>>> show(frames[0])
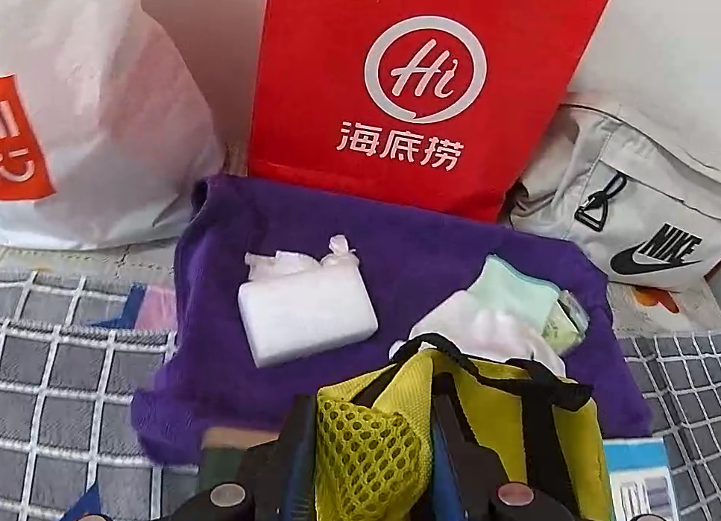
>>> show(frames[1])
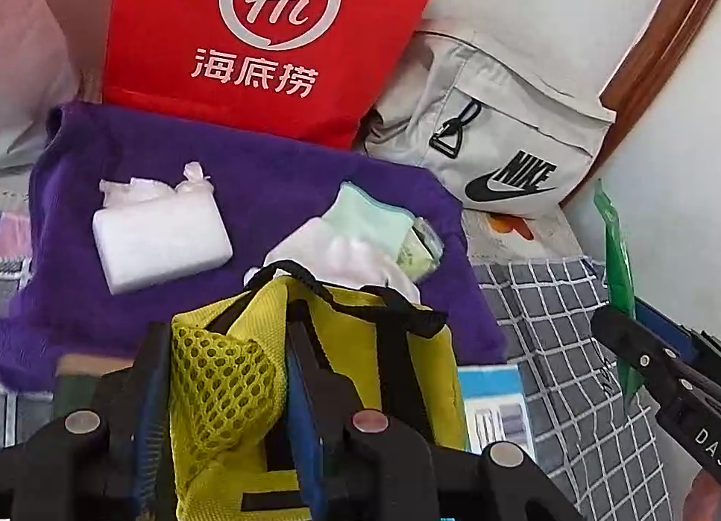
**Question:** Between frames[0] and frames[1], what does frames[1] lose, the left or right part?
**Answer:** left

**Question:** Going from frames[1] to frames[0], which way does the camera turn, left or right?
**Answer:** left

